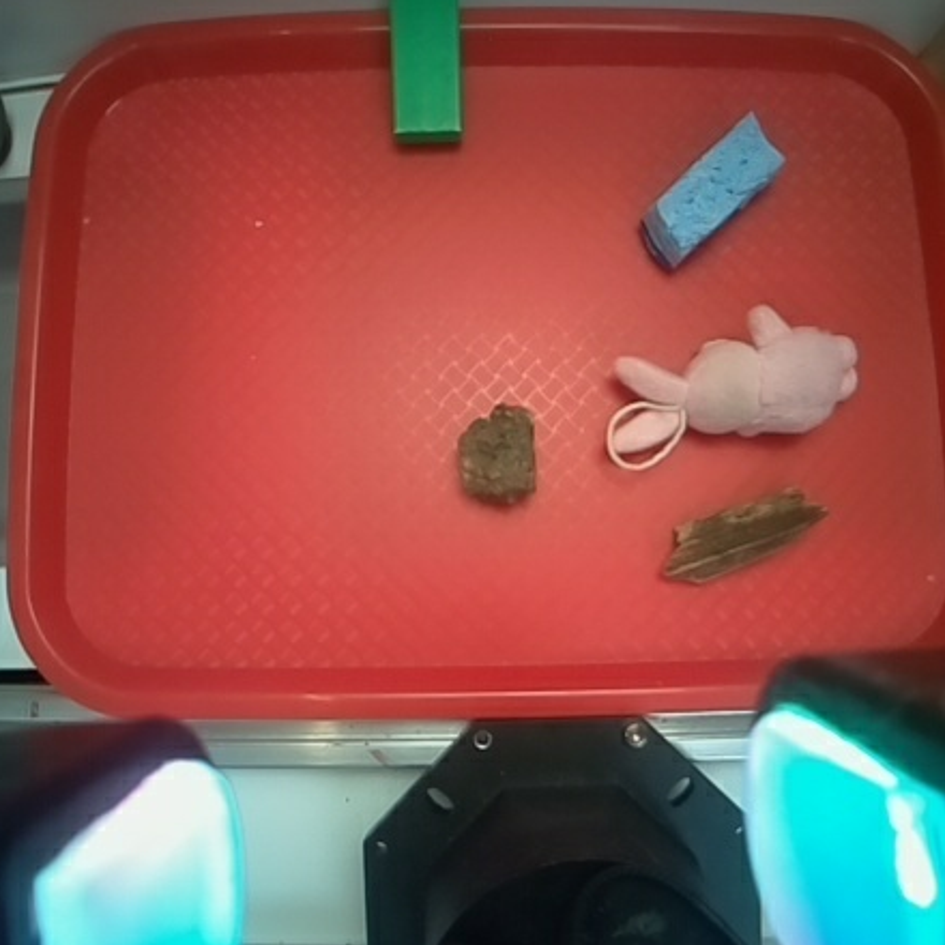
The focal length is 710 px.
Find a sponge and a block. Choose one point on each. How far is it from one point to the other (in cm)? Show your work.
Sponge: at (711, 190), depth ≈ 28.0 cm
Block: at (422, 65), depth ≈ 28.6 cm
Gap across the image ≈ 13.0 cm
Depth gap = 28.6 - 28.0 = 0.6 cm
Distance = sqrt(gap across the image^2 + depth gap^2) = sqrt(13.0^2 + 0.6^2) = 13.0 cm
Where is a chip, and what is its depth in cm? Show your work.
Position in the image: (744, 533)
Opposite edges: (665, 563), (826, 509)
Size in pixels = sqrt((826 - 665)^2 + (563 - 509)^2) = 170 px
Physical size ≈ 6.6 cm
Depth = focal length * physical size / size in pixels = 710 * 6.6 / 170 = 27.6 cm
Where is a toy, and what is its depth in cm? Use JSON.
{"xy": [748, 387], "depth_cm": 26.0}
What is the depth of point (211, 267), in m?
0.293
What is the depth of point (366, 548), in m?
0.287
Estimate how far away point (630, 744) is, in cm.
25.5
